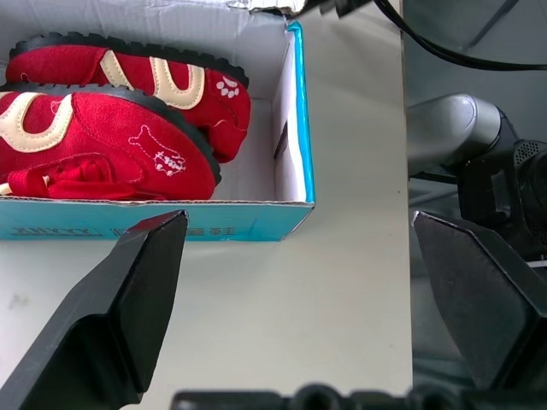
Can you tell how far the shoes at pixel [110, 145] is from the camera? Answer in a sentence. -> In camera coordinates, the shoes at pixel [110, 145] has a depth of 176 millimeters.
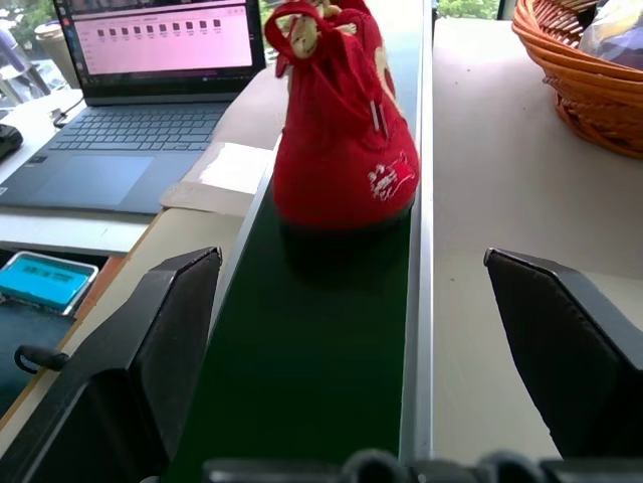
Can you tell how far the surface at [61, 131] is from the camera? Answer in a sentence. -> In camera coordinates, the surface at [61, 131] has a depth of 637 millimeters.
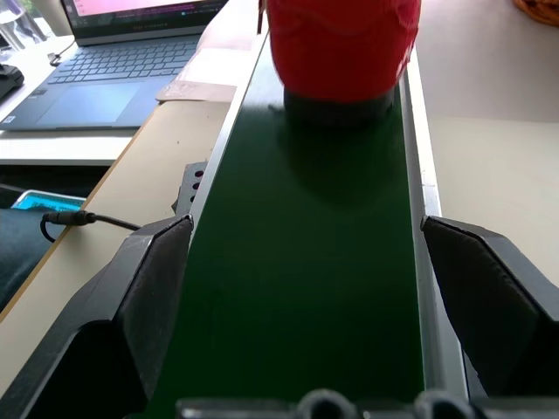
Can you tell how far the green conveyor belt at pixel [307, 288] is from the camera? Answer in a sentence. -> In camera coordinates, the green conveyor belt at pixel [307, 288] has a depth of 120 millimeters.
